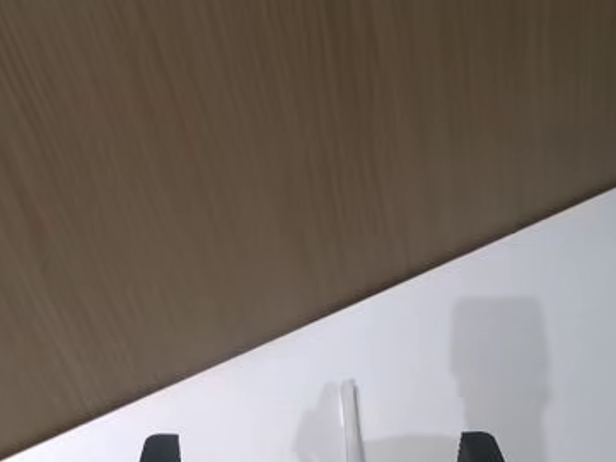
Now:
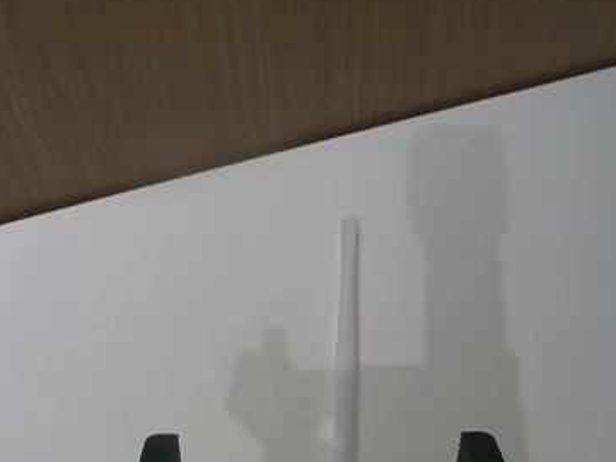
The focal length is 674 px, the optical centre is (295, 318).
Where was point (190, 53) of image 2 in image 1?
[191, 271]
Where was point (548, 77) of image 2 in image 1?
[504, 232]
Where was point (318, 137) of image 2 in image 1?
[313, 318]
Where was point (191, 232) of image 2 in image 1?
[213, 417]
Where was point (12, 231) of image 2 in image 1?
[60, 442]
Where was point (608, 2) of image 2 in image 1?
[536, 165]
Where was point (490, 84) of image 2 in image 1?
[454, 247]
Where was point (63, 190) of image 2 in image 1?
[101, 400]
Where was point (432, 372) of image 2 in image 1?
out of view
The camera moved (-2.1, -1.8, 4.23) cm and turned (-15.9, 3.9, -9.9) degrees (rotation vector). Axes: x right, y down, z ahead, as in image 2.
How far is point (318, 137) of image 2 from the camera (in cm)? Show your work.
Same point in image 1: (313, 318)
Lens distortion: small
Corrected for the turn = (313, 318) rotated by (15.9, -3.9, 9.9) degrees = (283, 126)
Shift in x = 283 - 318 = -35 px
Pixels from centre = 283 - 295 = -12 px
Depth = (focal length · move right - pixels from centre · move ahead) / shift = (674 · (-2.1) - (-12) · 4.23) / (-35) = (-1415.4 - (-50.76)) / (-35) = -1364.64 / (-35) = 39.0 cm
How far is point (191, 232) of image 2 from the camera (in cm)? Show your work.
Same point in image 1: (213, 417)
Lens distortion: small
Corrected for the turn = (213, 417) rotated by (15.9, -3.9, 9.9) degrees = (166, 210)
Shift in x = 166 - 191 = -25 px
Pixels from centre = 166 - 295 = -129 px
Depth = (focal length · move right - pixels from centre · move ahead) / shift = (674 · (-2.1) - (-129) · 4.23) / (-25) = (-1415.4 - (-545.67)) / (-25) = -869.73 / (-25) = 34.8 cm
